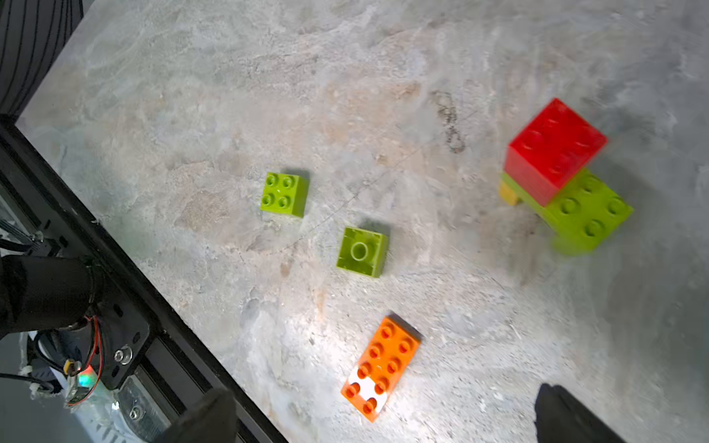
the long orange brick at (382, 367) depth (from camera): 24.9 cm
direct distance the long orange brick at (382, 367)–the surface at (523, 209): 15.0 cm
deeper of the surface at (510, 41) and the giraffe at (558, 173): the surface at (510, 41)
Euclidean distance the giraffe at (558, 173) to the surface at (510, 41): 16.2 cm
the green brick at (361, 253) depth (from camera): 26.2 cm
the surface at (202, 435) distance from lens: 8.7 cm
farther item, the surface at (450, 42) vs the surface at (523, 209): the surface at (450, 42)
